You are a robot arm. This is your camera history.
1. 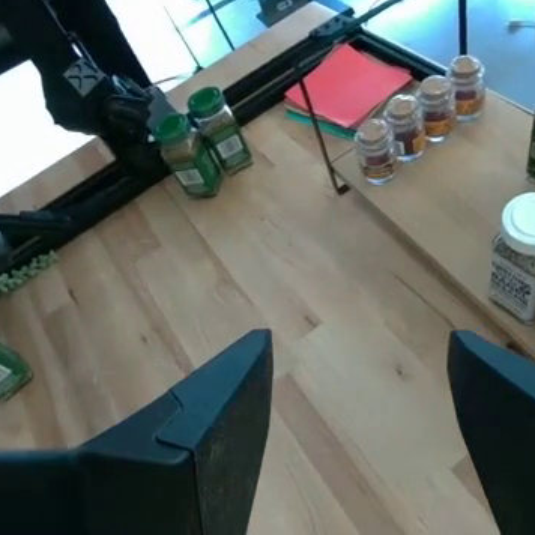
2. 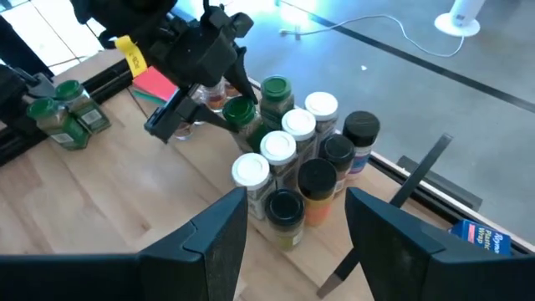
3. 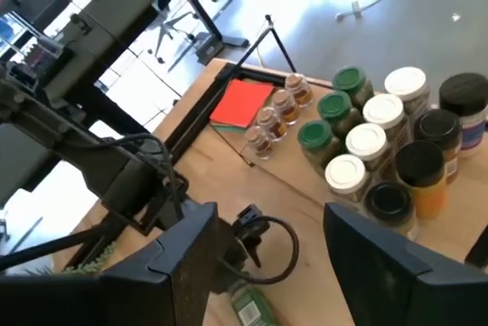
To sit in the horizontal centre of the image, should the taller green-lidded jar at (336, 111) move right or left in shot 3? Left.
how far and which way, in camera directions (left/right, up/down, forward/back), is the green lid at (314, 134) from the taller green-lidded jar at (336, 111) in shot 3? Left 28 mm, then down 29 mm, then forward 1 mm.
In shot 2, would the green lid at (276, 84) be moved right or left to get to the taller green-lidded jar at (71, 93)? Left.
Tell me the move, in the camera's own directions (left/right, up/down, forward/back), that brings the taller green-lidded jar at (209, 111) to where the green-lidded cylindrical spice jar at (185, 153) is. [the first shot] Left 29 mm, then down 50 mm, then forward 1 mm.
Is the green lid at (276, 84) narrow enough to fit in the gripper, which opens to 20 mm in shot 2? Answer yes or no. No.
